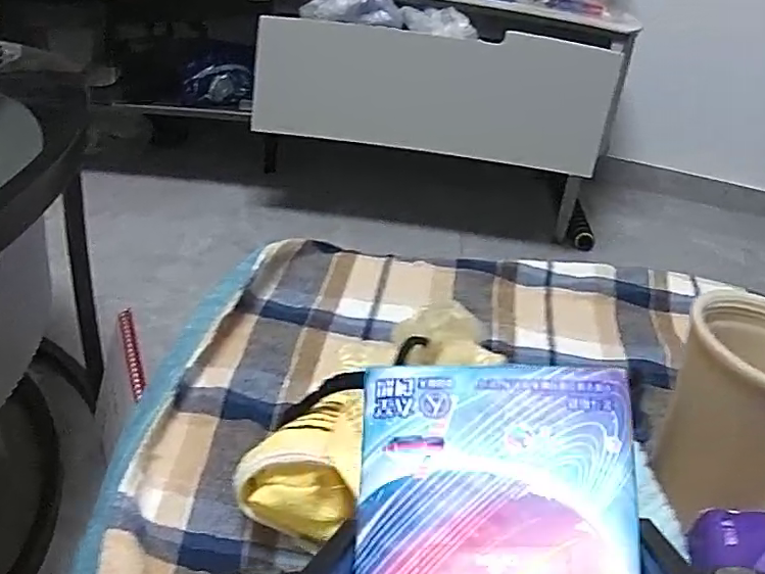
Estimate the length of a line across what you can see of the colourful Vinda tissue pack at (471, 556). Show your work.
True span ≈ 4.5 cm
Edges: (354, 554), (640, 559)
Span in pixels = √((640 - 354)² + (559 - 554)²) = 286 px
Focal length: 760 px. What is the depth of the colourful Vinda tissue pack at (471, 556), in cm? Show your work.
Distance = focal length · true span / span in pixels = 760 · 4.5 / 286 = 12.0 cm
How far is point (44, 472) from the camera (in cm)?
73.7
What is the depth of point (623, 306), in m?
0.53
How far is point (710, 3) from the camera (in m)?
1.51
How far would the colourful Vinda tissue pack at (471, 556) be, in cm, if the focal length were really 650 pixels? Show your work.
Distance = focal length · true span / span in pixels = 650 · 4.5 / 286 = 10.2 cm
